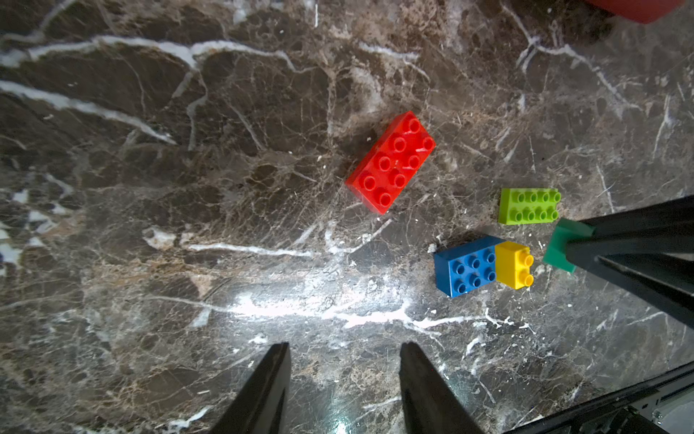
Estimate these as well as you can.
Which way — left or right — should the gripper slide to line up with the blue brick at (466, 264)? Answer in JSON.
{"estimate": "right"}
right or left: the tiny yellow brick at (514, 258) position relative to gripper in the photo? Answer in JSON.
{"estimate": "right"}
In the direction the gripper is pointing, would moving 2 in take the fingertips beyond the blue brick at (466, 264)? Answer in JSON.
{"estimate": false}
